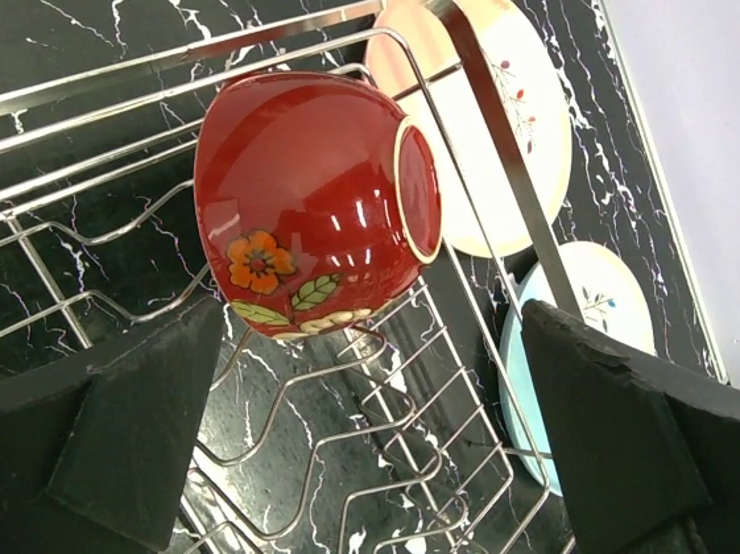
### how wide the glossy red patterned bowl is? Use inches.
3.8in

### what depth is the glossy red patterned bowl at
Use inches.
6.7in

